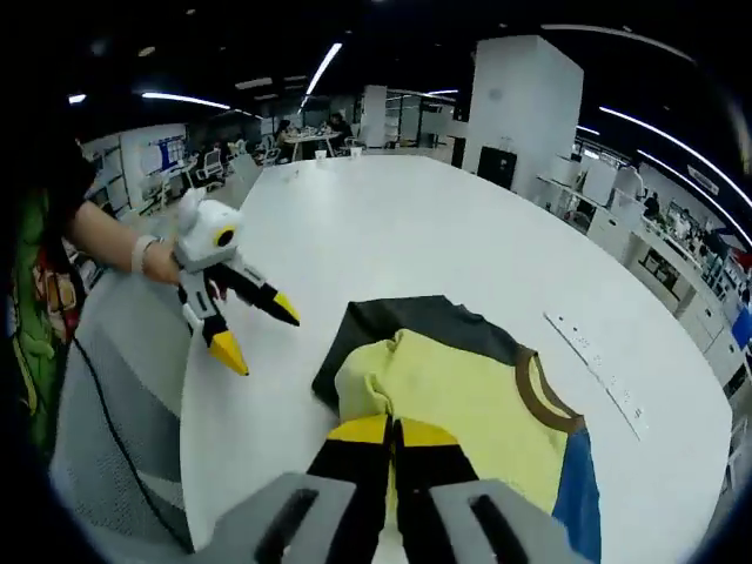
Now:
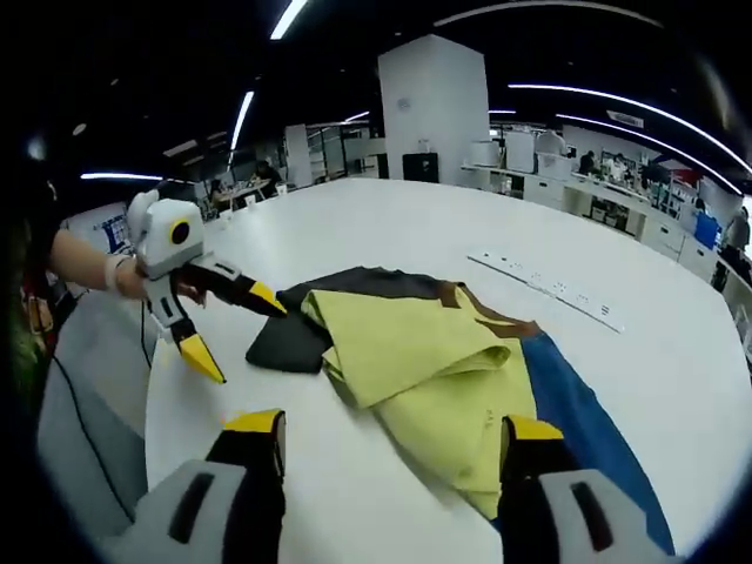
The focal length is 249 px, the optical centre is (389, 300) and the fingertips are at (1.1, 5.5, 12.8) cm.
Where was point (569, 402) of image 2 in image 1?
[579, 505]
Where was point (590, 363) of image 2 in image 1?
[606, 467]
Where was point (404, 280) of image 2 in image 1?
[487, 332]
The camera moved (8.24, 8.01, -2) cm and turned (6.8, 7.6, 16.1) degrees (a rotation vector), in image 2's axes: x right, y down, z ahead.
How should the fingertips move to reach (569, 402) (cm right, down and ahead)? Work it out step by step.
Match in image 1: (579, 505)
Lens distortion: too large to triangulate
Estimated depth ≈ 16.8 cm
Right of the camera ≈ 16.4 cm
Down from the camera ≈ 9.2 cm
Offset = (right, down, depth) − fingertips = (16.4, 9.2, 16.8) − (1.1, 5.5, 12.8) = (15.3, 3.7, 4.0) cm
Between the fingers? no
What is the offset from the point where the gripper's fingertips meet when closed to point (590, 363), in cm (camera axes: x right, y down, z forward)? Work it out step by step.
Match in image 1: (606, 467)
Lens distortion: too large to triangulate
Estimated depth ≈ 20.1 cm
Right of the camera ≈ 22.2 cm
Down from the camera ≈ 6.9 cm
Offset = (right, down, depth) − fingertips = (22.2, 6.9, 20.1) − (1.1, 5.5, 12.8) = (21.1, 1.4, 7.3) cm
Between the fingers? no
